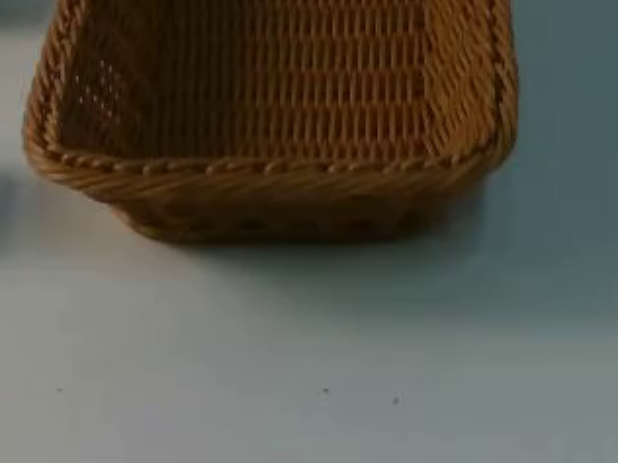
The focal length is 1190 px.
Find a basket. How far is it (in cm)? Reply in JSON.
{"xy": [272, 170], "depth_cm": 45.8}
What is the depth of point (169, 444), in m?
0.455
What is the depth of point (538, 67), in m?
0.590
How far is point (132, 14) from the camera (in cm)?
57.8
